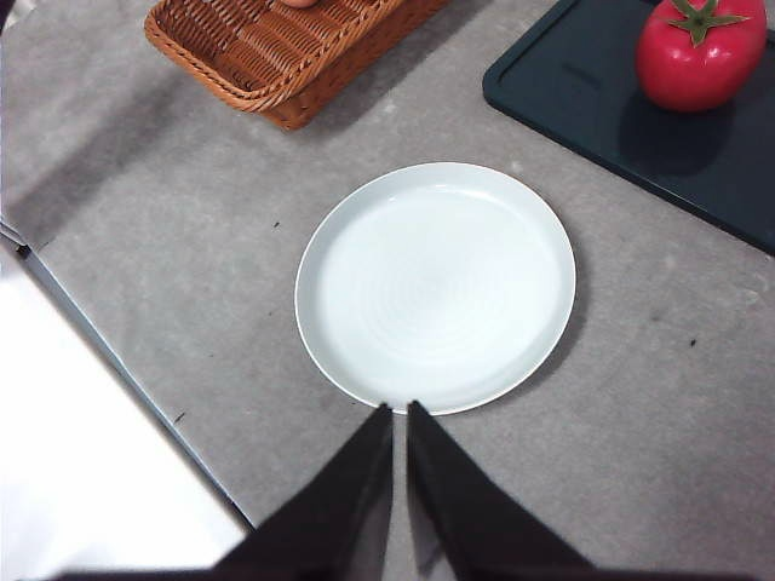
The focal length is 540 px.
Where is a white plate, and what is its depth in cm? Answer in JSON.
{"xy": [437, 277], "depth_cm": 37.2}
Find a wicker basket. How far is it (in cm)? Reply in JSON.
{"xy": [273, 59], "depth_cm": 50.2}
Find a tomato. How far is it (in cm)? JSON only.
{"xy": [700, 47], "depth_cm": 33.8}
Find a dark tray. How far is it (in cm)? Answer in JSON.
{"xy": [566, 81], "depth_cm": 42.2}
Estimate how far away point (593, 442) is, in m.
0.31
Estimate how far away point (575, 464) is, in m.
0.31
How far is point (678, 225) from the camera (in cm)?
35.5
